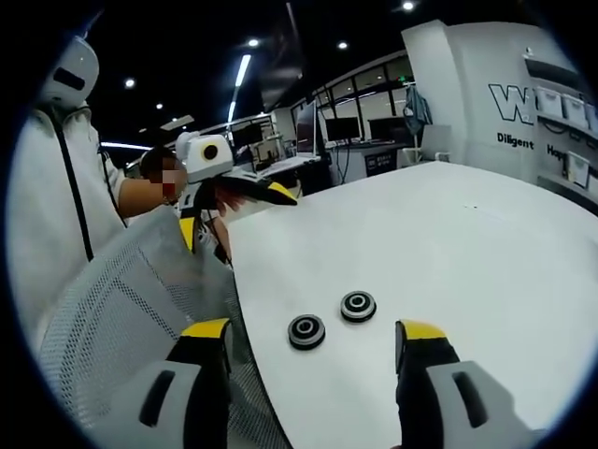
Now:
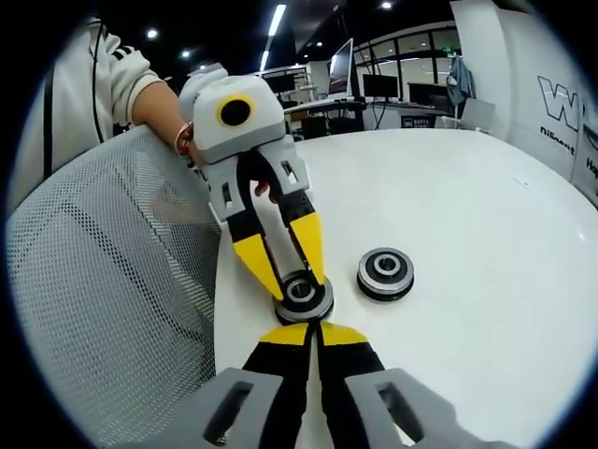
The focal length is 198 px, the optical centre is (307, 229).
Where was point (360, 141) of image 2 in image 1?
[329, 199]
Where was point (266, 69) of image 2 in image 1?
[234, 120]
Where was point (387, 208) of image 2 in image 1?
[355, 261]
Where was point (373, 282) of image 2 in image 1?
[350, 312]
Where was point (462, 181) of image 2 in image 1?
[414, 223]
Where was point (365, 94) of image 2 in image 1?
[329, 139]
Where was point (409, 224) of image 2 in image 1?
[372, 270]
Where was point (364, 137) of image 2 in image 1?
[333, 194]
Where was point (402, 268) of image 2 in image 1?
[367, 302]
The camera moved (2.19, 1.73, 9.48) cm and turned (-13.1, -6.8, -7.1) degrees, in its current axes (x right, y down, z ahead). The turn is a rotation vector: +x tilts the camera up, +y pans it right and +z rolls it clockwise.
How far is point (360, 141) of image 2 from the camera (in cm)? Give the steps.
Same point in image 1: (329, 199)
Lens distortion: too large to triangulate
Depth ≈ 48.2 cm
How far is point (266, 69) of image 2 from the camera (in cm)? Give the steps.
Same point in image 1: (234, 120)
Lens distortion: too large to triangulate
Depth ≈ 379.4 cm
